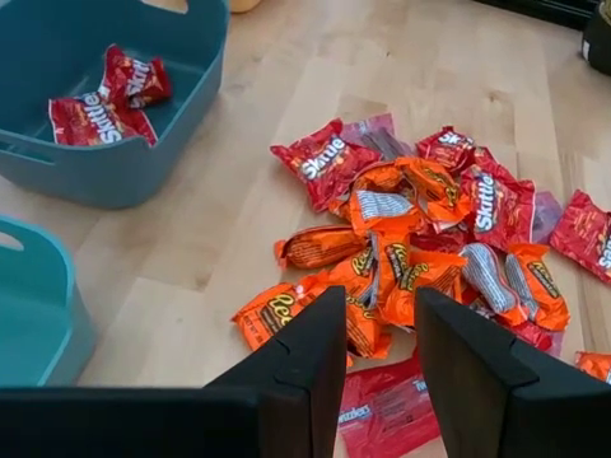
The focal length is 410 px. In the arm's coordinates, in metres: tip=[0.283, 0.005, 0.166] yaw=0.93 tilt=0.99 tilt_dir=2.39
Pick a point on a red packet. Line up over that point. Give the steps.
Red packet: at (93, 122)
Spot straight below the gripper: (318, 434)
Offset right in the picture ≈ -0.196 m
Offset up in the picture ≈ 0.221 m
Picture right, in the arm's axes = (cos(yaw), sin(yaw)) = (cos(0.93), sin(0.93)) = (0.598, 0.802)
Picture up, in the arm's axes = (-sin(yaw), cos(yaw)) = (-0.802, 0.598)
Move = offset right * picture right + offset up * picture up = -0.196 * (0.598, 0.802) + 0.221 * (-0.802, 0.598) = (-0.294, -0.025) m
Goal = tip + move = (0.283, 0.005) + (-0.294, -0.025) = (-0.011, -0.020) m
Length of the move = sqrt((-0.294)^2 + (-0.025)^2) = 0.295 m
Lined up before the move (within 0.02 m)? 0.295 >= 0.02, so no
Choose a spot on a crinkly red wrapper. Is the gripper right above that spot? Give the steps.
Crinkly red wrapper: at (588, 237)
Spot straight below the gripper: (318, 434)
Offset right in the picture ≈ 0.227 m
Offset up in the picture ≈ 0.161 m
Picture right, in the arm's axes = (cos(yaw), sin(yaw)) = (cos(0.93), sin(0.93)) = (0.598, 0.802)
Picture up, in the arm's axes = (-sin(yaw), cos(yaw)) = (-0.802, 0.598)
Move = offset right * picture right + offset up * picture up = 0.227 * (0.598, 0.802) + 0.161 * (-0.802, 0.598) = (0.007, 0.278) m
Goal = tip + move = (0.283, 0.005) + (0.007, 0.278) = (0.290, 0.283) m
Length of the move = sqrt(0.007^2 + 0.278^2) = 0.278 m
Lined up (within 0.02 m)? 0.278 >= 0.02, so no
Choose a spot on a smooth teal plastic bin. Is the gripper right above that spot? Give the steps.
Smooth teal plastic bin: at (22, 61)
Spot straight below the gripper: (318, 434)
Offset right in the picture ≈ -0.247 m
Offset up in the picture ≈ 0.244 m
Picture right, in the arm's axes = (cos(yaw), sin(yaw)) = (cos(0.93), sin(0.93)) = (0.598, 0.802)
Picture up, in the arm's axes = (-sin(yaw), cos(yaw)) = (-0.802, 0.598)
Move = offset right * picture right + offset up * picture up = -0.247 * (0.598, 0.802) + 0.244 * (-0.802, 0.598) = (-0.343, -0.052) m
Goal = tip + move = (0.283, 0.005) + (-0.343, -0.052) = (-0.060, -0.047) m
Length of the move = sqrt((-0.343)^2 + (-0.052)^2) = 0.347 m
Lined up (within 0.02 m)? 0.347 >= 0.02, so no
